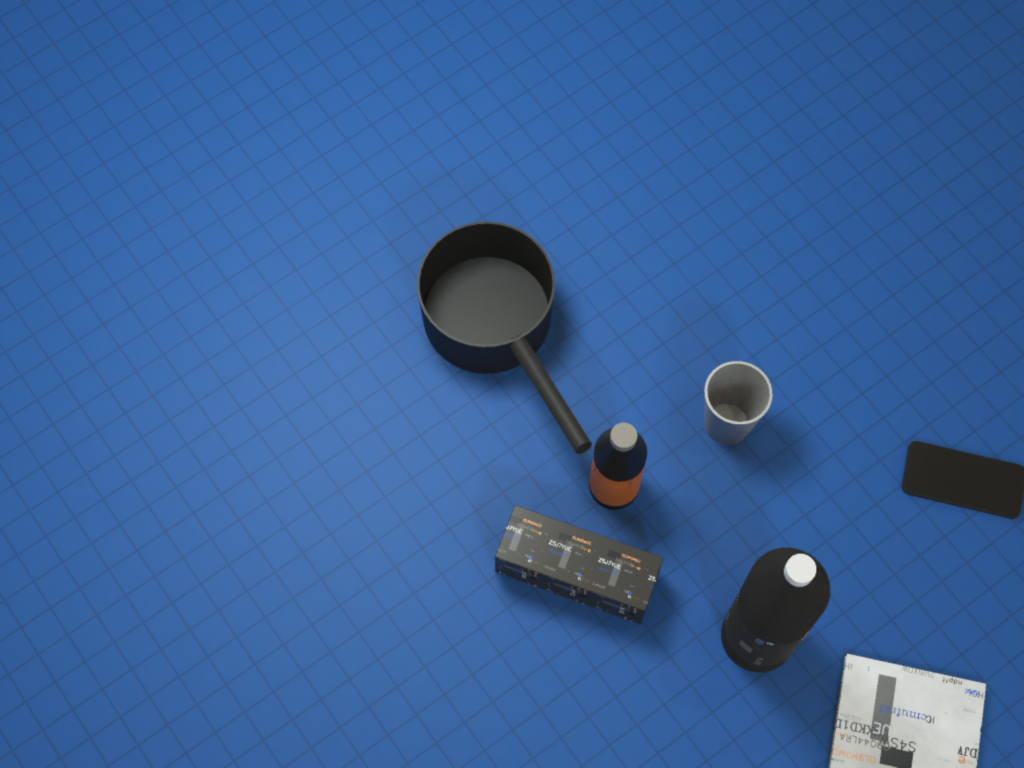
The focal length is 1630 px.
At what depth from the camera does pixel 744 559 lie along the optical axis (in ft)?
6.479

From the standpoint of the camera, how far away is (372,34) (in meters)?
2.246

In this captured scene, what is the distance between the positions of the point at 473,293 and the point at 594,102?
0.329 metres

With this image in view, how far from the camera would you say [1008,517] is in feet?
6.530

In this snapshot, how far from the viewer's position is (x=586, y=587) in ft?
6.199

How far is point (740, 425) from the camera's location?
1.928 m

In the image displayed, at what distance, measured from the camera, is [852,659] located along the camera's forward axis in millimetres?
1919

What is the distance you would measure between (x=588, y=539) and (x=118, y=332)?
66.5cm

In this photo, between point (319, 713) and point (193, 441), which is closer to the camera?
point (319, 713)

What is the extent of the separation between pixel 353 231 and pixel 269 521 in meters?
0.405

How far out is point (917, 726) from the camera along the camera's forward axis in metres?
1.890

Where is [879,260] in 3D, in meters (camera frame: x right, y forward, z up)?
(0.479, 2.121, 0.161)

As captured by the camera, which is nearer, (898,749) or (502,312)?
(898,749)

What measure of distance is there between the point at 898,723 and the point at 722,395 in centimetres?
44.3

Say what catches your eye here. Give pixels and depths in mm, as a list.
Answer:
- bottle (775, 609): 1696 mm
- phone (964, 479): 2004 mm

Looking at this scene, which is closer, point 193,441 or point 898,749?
point 898,749

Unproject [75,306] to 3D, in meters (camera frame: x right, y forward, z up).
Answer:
(-0.562, 2.095, 0.100)

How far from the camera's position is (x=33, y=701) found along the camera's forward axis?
1911 millimetres
